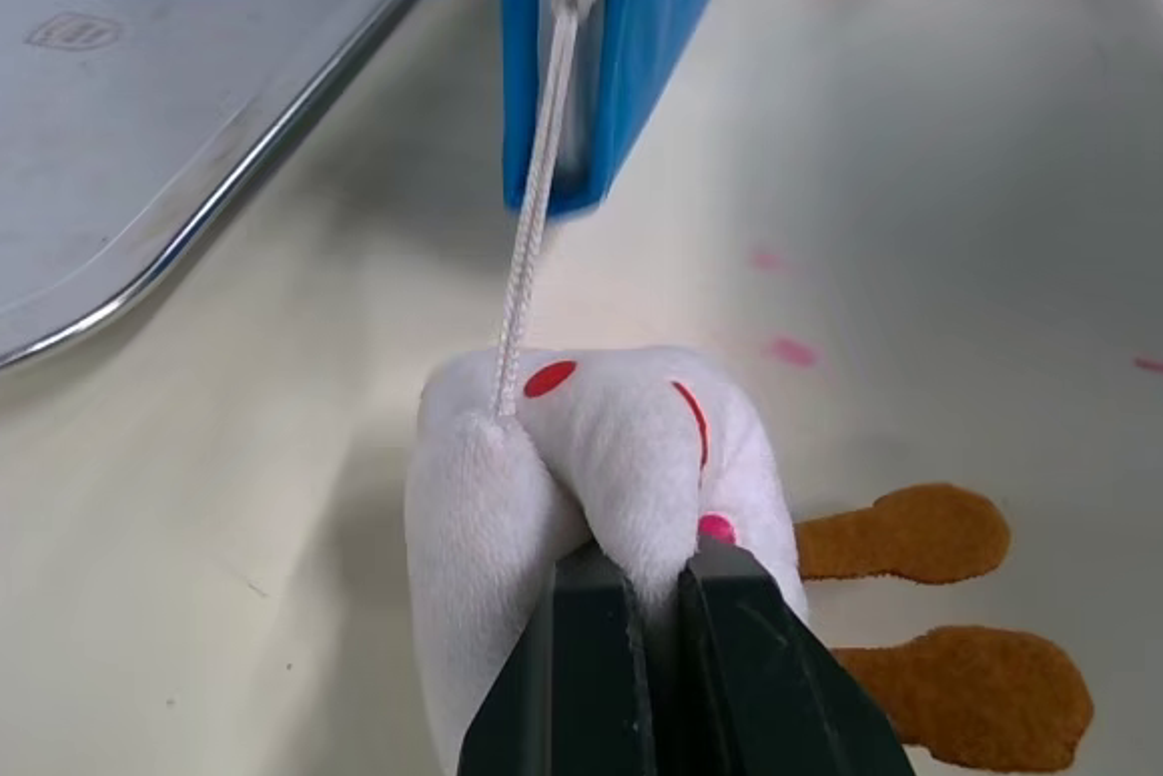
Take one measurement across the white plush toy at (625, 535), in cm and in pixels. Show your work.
True size ≈ 5.2 cm
Opposite edges: (409, 582), (785, 501)
Size in the image = √((785 - 409)² + (582 - 501)²) = 385 px
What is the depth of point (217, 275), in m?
0.17
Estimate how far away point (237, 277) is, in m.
0.17
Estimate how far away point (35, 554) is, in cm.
12.8
